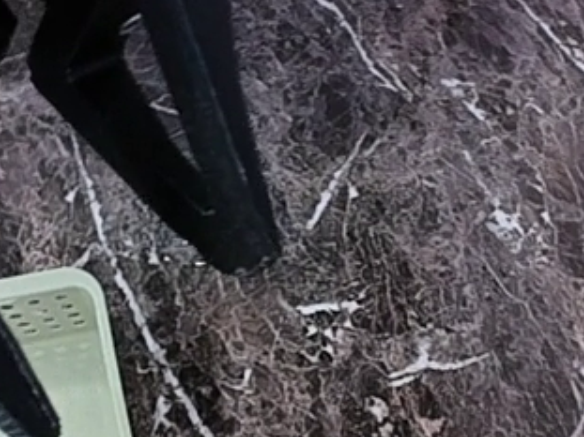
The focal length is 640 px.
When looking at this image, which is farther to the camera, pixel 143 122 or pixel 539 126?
pixel 539 126

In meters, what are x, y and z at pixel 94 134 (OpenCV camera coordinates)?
(-0.043, -0.019, 0.136)

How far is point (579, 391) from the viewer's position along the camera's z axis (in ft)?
1.31

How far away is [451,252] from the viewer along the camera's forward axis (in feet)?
1.40

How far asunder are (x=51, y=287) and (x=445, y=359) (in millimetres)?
244

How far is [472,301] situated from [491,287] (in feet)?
0.06

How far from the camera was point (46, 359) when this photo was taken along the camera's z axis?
361 mm

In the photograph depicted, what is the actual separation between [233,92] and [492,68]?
1.412ft

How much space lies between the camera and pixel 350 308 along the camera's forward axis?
0.40 meters

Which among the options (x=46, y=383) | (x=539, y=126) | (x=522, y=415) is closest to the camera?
(x=46, y=383)

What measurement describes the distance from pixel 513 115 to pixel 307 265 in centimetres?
20.8

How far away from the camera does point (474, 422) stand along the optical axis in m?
0.38

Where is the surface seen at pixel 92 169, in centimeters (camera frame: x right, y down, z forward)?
(-13.3, -3.3, 41.8)

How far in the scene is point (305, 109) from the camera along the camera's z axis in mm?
456

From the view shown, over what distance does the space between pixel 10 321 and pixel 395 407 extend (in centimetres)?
23.3

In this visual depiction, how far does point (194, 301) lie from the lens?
392 mm

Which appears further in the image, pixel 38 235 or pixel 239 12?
pixel 239 12

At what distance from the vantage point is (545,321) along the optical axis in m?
0.41

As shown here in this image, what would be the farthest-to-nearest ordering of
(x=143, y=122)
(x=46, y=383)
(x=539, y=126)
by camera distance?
(x=539, y=126)
(x=46, y=383)
(x=143, y=122)

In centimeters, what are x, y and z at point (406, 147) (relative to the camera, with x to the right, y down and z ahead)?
(8.2, -5.1, 45.3)

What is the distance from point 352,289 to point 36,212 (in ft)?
0.70

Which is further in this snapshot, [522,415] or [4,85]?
[4,85]

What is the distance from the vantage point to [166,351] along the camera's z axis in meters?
0.38
